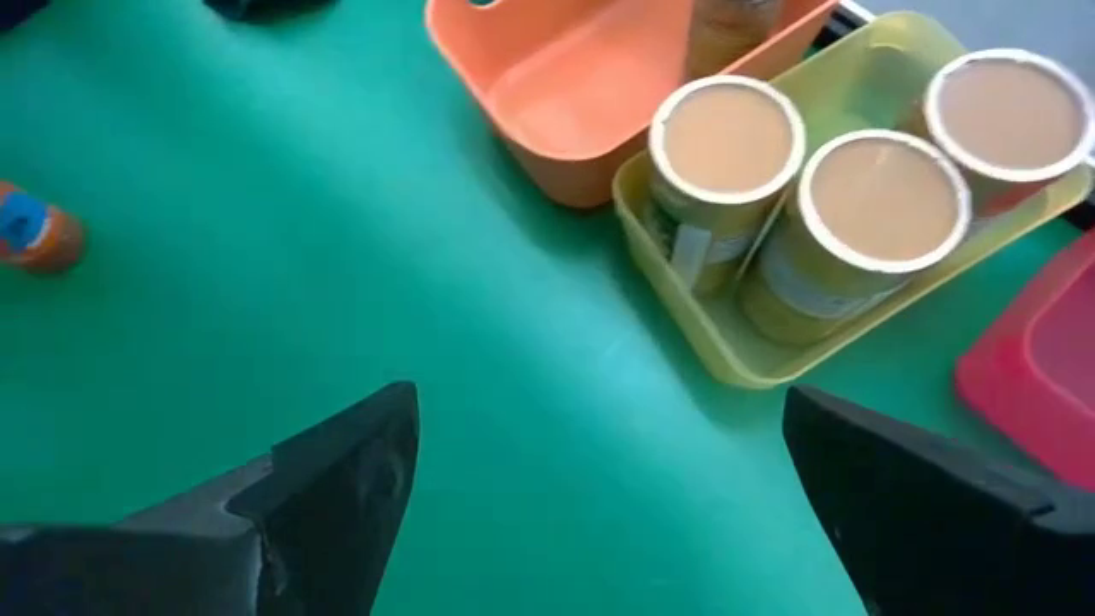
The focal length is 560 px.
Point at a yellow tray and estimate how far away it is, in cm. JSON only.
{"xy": [858, 84], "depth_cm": 31.1}
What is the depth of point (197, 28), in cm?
42.1
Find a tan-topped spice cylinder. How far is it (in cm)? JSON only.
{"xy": [876, 214], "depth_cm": 20.1}
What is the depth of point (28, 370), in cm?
34.3
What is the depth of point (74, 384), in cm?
33.7
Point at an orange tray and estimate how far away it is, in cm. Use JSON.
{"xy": [568, 65], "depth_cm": 36.7}
